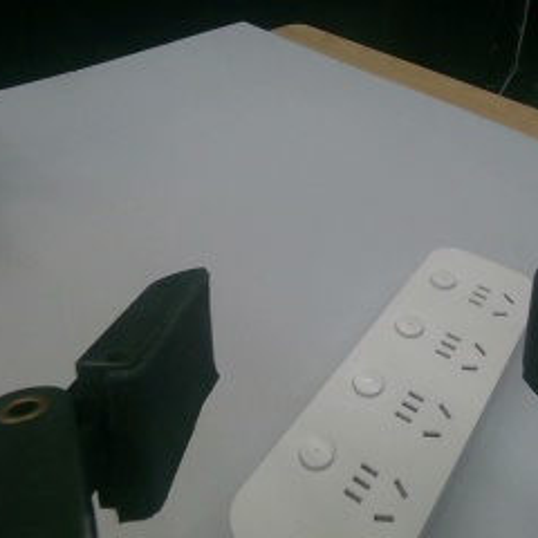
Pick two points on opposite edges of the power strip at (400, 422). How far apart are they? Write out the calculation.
True span ≈ 6.5 cm
Edge pixels: (337, 372), (454, 465)
Apparent span = √((454 − 337)² + (465 − 372)²) = 149 px
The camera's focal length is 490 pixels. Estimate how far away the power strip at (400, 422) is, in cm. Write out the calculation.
Depth = focal length × true span / apparent span = 490 × 6.5 / 149 = 21.4 cm
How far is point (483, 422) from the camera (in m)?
0.25
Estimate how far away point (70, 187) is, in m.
0.40
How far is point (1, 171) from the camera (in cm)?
42.1
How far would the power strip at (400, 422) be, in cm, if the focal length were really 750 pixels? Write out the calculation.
Depth = focal length × true span / apparent span = 750 × 6.5 / 149 = 32.7 cm
